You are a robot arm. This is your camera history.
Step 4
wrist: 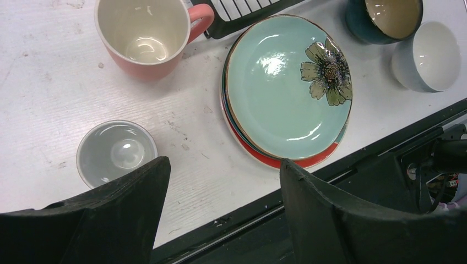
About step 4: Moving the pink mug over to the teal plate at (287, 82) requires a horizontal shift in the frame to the right.
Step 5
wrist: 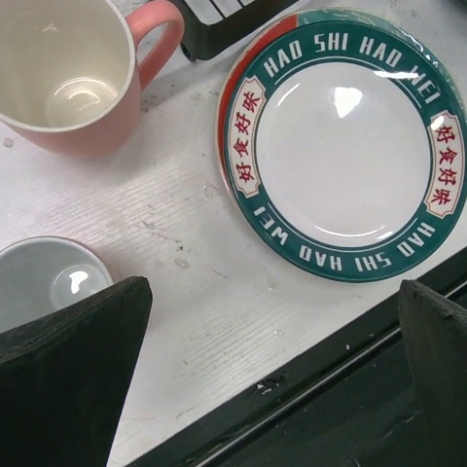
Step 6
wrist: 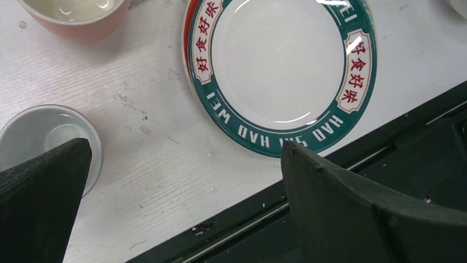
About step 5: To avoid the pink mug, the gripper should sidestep right.
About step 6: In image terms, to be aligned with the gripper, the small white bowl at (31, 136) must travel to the right.
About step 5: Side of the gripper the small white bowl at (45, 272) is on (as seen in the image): left
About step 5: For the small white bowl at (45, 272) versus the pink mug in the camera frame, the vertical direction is down.
